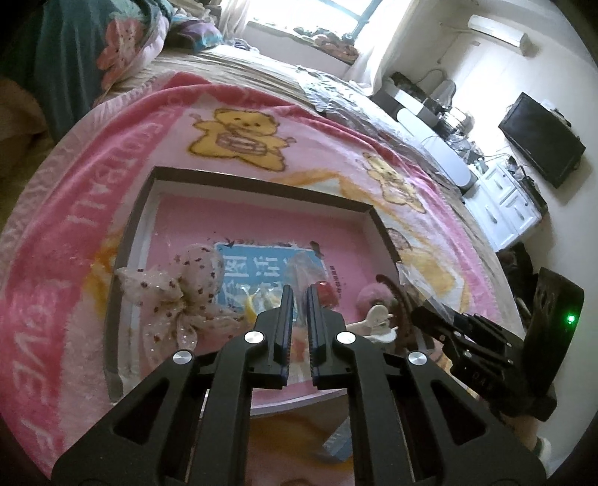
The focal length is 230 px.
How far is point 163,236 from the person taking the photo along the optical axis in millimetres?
201

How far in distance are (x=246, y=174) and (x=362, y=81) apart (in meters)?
2.700

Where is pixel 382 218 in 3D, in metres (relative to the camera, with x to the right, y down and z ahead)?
(0.153, -0.036, 0.402)

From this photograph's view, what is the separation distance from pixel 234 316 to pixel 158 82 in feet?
1.629

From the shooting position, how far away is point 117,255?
13.4 centimetres

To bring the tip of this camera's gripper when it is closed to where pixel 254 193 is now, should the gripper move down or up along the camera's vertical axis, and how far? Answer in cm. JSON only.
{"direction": "up", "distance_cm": 8.8}

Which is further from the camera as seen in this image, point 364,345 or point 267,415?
point 267,415

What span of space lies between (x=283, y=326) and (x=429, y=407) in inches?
2.47

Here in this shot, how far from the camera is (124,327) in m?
0.125

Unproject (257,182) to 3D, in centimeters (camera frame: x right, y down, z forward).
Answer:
(-4.8, -6.4, 26.0)

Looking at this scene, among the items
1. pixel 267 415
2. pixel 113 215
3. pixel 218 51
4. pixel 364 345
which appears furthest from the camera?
pixel 218 51

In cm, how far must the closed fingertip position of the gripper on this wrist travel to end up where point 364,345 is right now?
6.2

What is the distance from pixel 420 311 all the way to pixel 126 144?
413mm

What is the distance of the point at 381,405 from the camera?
0.154 feet

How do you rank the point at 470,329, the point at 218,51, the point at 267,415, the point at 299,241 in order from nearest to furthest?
the point at 267,415, the point at 470,329, the point at 299,241, the point at 218,51

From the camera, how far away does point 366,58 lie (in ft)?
6.565

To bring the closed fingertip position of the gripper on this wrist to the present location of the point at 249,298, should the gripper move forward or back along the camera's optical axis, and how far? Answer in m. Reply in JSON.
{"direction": "forward", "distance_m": 0.060}

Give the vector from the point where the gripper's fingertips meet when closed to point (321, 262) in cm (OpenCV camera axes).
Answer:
(2.7, -0.7, 13.5)

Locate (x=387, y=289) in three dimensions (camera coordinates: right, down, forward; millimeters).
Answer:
(98, 56, 238)

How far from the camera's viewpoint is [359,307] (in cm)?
24.3

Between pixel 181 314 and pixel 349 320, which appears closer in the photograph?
pixel 181 314

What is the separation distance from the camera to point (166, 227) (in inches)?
8.19

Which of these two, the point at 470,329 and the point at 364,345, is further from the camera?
the point at 470,329

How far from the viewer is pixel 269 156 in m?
0.365

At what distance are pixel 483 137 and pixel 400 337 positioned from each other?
2.287 meters

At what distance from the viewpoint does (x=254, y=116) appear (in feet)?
1.418

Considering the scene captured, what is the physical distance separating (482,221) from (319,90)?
4.508 feet
